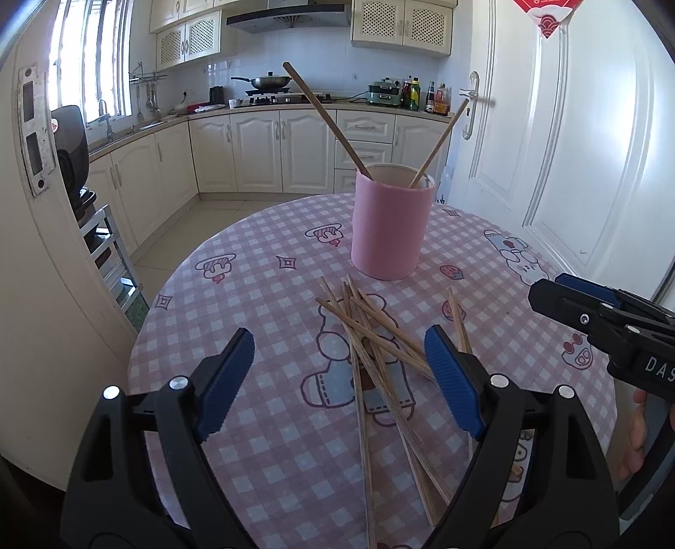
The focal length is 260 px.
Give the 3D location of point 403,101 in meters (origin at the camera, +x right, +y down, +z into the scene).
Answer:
(0.481, -1.207, 1.677)

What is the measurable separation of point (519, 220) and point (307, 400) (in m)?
0.628

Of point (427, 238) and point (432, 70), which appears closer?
point (427, 238)

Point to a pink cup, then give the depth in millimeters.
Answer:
(391, 223), 241 millimeters

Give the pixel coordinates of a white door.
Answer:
(569, 148)

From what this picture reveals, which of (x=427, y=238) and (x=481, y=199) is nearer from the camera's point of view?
(x=427, y=238)

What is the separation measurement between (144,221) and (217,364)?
71.72 inches

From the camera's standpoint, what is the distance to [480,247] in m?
0.344

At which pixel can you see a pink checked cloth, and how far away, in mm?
(252, 295), 255 mm

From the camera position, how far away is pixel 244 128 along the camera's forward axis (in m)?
1.661

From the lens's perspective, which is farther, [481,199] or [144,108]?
[144,108]

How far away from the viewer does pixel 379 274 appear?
28.1 cm

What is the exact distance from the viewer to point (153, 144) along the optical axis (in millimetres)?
1294

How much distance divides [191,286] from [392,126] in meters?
1.705

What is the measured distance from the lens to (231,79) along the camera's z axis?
72.12 inches

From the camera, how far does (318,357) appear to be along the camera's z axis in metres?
0.203

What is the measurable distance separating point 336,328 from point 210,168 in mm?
2120

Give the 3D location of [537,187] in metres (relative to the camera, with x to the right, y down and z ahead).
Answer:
(0.453, -0.167, 0.454)

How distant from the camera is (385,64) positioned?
1.707 meters

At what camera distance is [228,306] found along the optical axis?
0.242 meters
